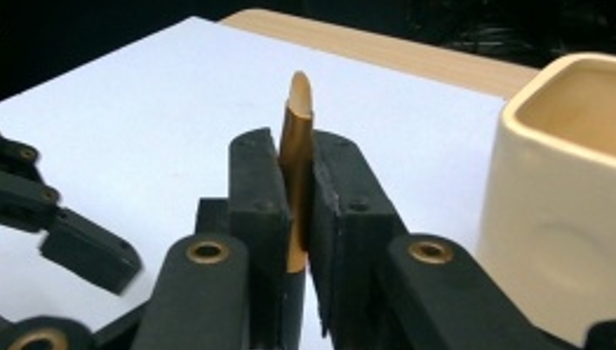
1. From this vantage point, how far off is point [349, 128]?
417 mm
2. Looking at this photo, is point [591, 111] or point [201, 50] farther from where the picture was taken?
point [201, 50]
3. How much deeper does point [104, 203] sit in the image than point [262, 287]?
278 mm
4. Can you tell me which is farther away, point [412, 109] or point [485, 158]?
point [412, 109]
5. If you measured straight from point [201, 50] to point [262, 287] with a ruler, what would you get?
517 mm
